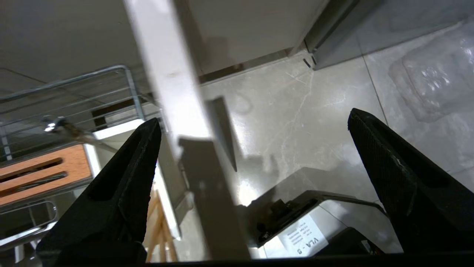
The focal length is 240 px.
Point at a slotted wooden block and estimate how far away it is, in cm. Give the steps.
Pixel: (66, 160)
Edge pixels: (35, 157), (46, 191)
Size in pixels = sqrt((46 - 35)^2 + (191 - 157)^2) = 36 px
Physical size ≈ 4.7 cm
Distance from the camera = focal length * physical size / size in pixels = 240 * 4.7 / 36 = 31.3 cm
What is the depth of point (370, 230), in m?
0.623
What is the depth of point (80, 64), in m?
0.472
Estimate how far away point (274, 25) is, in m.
0.598
